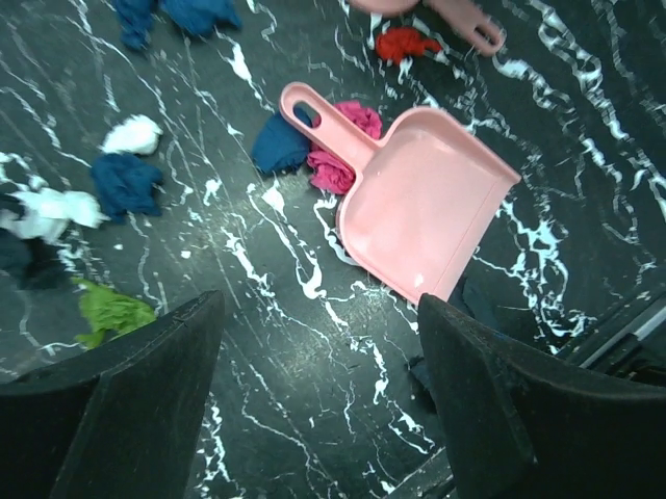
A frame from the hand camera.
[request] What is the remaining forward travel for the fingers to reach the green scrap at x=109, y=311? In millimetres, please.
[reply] 74mm
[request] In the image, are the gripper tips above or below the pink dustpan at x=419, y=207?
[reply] Below
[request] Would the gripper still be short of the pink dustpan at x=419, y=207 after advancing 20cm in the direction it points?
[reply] No
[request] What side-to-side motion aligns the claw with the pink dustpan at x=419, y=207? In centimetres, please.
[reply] Right by 8.1cm
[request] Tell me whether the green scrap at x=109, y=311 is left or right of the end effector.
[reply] Left
